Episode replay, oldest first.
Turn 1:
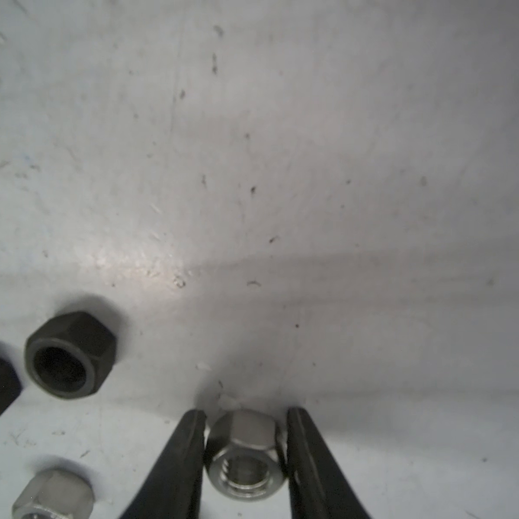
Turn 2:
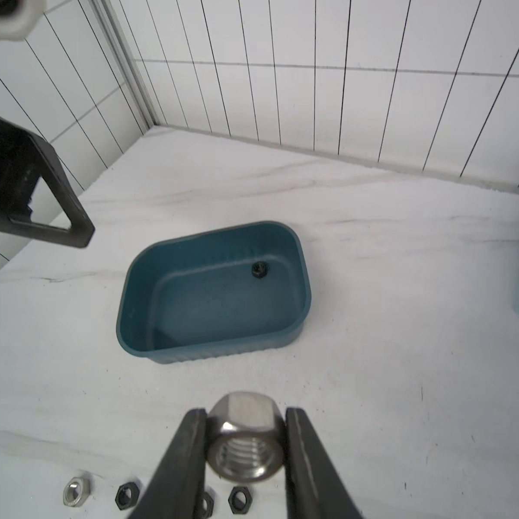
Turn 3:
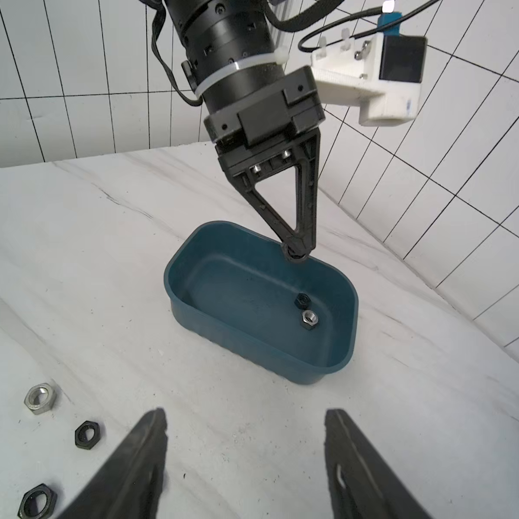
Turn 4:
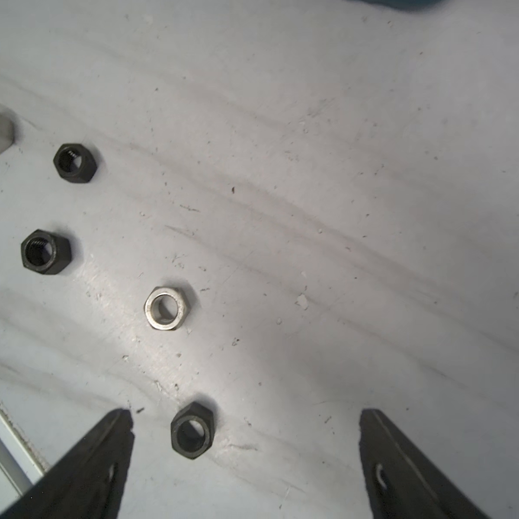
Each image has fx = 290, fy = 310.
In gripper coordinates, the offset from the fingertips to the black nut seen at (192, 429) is 3.2 cm left, 7.0 cm down and 4.7 cm forward.
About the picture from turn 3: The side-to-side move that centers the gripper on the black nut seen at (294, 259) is 3.7 cm right.
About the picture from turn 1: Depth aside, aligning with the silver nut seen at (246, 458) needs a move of 0.1 cm left and 0.4 cm down.
